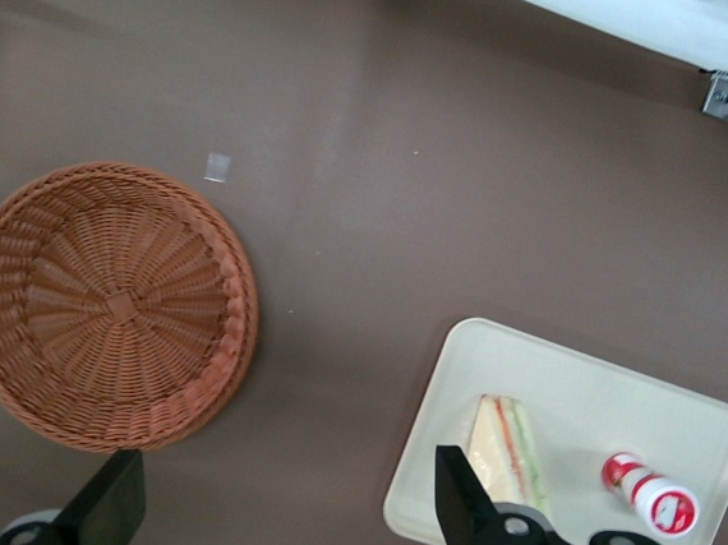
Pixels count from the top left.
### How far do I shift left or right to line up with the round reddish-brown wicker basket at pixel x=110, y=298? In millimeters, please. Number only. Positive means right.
-217

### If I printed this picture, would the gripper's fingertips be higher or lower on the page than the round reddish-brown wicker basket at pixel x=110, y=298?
lower

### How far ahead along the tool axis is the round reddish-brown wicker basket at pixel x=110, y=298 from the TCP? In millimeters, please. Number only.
374

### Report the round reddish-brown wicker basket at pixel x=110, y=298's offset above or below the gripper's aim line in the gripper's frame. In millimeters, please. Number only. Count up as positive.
-37

